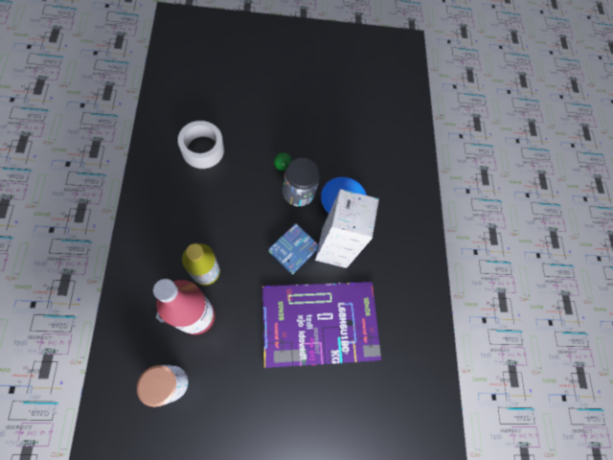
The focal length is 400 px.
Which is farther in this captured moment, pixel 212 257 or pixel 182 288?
pixel 212 257

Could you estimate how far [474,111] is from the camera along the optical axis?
1.880 m

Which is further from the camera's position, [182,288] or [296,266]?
[296,266]

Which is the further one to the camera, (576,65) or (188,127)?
(576,65)

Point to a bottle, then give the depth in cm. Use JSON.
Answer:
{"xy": [201, 264], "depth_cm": 74.9}

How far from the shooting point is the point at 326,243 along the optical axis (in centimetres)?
78.9

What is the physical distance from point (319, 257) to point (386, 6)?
5.648ft

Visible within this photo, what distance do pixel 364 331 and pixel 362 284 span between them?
10.2cm

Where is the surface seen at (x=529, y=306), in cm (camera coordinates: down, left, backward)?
(30.6, -89.3, -158.8)

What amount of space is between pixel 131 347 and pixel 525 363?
1409mm

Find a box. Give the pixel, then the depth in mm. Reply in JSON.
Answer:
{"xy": [293, 248], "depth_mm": 884}

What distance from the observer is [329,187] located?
962 millimetres

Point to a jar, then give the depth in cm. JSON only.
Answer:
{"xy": [301, 181], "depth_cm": 85.6}

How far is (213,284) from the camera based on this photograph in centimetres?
86.7

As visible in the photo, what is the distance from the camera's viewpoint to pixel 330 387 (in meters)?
0.824

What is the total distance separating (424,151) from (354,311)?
47.0 cm

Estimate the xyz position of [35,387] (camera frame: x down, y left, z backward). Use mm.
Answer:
(520, 892, -1305)

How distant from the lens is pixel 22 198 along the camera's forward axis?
1.506 metres

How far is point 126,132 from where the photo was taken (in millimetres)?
1645

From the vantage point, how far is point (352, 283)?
88.6cm
